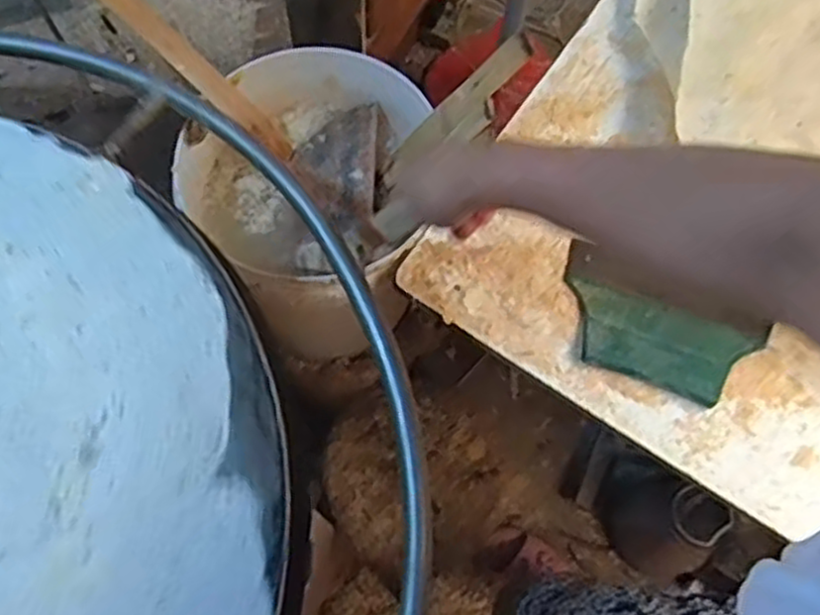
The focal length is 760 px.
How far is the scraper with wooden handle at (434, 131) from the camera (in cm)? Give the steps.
Edge pixels: (316, 192), (532, 52)
True span ~ 27.0 cm
Span in pixels = sqrt((532 - 316)**2 + (192 - 52)**2) = 257 px
Distance from the camera = focal length * true span / span in pixels = 760 * 27.0 / 257 = 79.8 cm
